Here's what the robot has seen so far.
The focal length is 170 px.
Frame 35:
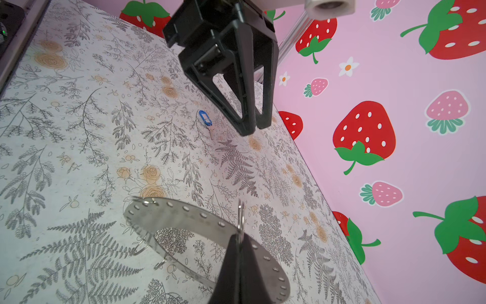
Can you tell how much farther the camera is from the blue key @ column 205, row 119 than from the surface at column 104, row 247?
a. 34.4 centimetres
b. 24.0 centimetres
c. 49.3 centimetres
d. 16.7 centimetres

b

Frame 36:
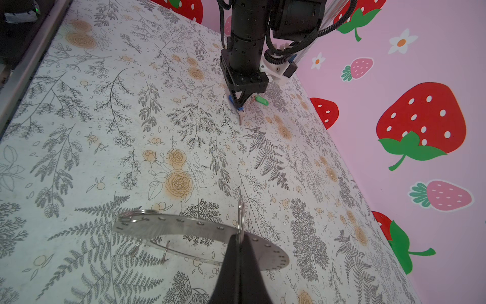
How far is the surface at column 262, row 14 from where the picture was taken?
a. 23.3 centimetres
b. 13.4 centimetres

a

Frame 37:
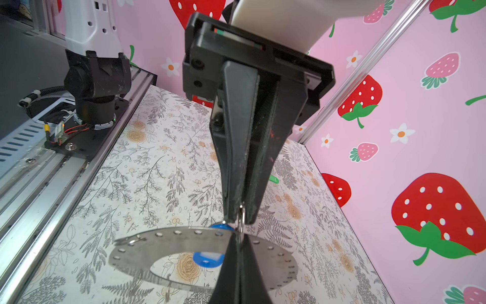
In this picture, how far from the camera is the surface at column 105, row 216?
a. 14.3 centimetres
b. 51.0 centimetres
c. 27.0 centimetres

c

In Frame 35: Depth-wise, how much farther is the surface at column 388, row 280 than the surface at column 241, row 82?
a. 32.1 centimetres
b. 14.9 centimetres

a

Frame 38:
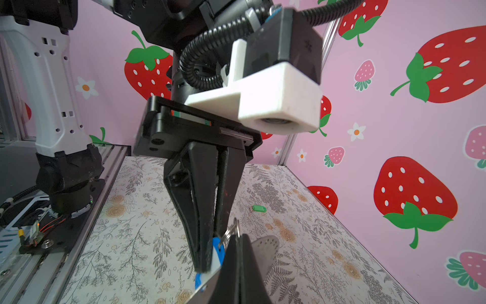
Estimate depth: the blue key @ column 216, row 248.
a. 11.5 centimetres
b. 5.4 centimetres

a

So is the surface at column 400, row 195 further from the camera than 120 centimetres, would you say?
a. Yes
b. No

b

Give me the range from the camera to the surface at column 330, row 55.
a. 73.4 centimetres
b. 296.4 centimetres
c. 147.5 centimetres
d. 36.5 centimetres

a

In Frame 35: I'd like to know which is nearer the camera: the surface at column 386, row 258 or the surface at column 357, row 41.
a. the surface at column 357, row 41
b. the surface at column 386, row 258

b

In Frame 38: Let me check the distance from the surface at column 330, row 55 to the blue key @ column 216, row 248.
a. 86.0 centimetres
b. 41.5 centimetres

a

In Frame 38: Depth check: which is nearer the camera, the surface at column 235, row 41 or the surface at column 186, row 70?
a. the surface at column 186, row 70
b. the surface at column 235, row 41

b

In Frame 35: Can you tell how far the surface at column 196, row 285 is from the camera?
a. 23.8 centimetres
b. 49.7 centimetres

a

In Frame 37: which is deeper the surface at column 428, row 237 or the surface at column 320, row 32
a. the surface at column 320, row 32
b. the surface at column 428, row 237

b

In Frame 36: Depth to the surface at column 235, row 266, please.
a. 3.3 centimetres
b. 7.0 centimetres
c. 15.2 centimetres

b

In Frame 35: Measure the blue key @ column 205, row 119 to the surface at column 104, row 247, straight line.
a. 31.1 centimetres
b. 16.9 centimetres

a

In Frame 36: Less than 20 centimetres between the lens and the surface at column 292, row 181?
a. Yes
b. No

b

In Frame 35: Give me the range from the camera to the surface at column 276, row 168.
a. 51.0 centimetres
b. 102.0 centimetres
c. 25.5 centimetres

a

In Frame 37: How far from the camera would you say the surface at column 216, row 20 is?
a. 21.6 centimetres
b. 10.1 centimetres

b

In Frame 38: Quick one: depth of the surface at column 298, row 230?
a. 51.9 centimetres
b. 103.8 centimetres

a

